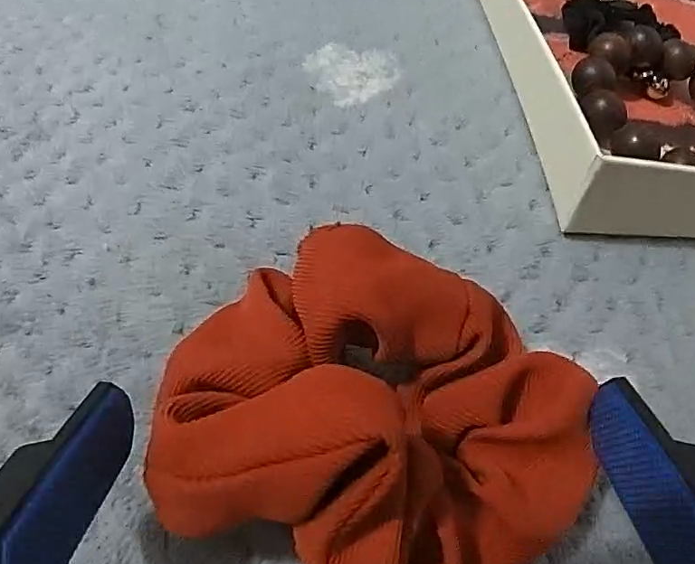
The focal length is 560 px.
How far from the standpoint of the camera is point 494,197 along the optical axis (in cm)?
18.0

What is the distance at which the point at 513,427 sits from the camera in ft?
0.348

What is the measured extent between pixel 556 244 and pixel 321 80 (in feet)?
0.354

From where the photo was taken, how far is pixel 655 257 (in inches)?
6.67

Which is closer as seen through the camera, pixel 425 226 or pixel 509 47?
pixel 425 226

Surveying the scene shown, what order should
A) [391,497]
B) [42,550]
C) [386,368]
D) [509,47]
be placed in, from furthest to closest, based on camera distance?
[509,47] > [386,368] > [391,497] > [42,550]

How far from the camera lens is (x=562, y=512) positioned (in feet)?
0.334

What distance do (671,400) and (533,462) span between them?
0.067 metres

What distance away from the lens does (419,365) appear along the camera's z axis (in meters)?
0.121

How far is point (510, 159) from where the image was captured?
0.190 meters

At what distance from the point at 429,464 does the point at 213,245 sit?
9.2 centimetres

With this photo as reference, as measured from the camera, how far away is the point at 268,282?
0.435 feet

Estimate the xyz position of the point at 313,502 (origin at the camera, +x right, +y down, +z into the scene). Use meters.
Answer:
(-0.006, 0.038, 0.091)

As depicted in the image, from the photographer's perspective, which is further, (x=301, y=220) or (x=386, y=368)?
(x=301, y=220)

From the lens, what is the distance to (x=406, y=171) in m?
0.183

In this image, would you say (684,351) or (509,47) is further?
(509,47)

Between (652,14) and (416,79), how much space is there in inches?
5.61

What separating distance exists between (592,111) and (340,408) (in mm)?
156

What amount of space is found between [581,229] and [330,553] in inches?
5.00

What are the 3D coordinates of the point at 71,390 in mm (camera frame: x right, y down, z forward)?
(-71, 29, 131)

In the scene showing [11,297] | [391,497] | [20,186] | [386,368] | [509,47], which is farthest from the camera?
[509,47]

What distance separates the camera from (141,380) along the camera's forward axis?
13.6 centimetres

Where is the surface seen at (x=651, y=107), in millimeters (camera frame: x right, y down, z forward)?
(135, -75, 214)
